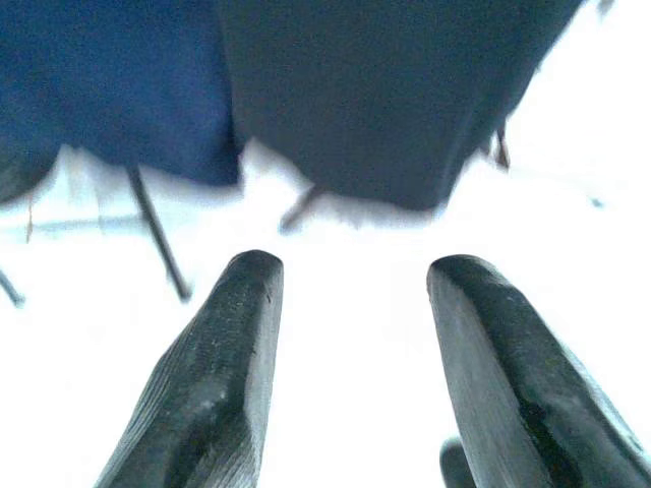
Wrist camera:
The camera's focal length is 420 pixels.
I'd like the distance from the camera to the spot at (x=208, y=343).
about 2.5 inches
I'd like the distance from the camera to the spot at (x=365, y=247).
about 33.5 inches
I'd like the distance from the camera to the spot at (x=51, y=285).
about 37.4 inches
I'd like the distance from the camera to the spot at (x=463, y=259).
about 3.7 inches
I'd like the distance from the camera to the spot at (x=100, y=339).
about 33.9 inches
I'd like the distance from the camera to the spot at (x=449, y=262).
about 3.7 inches
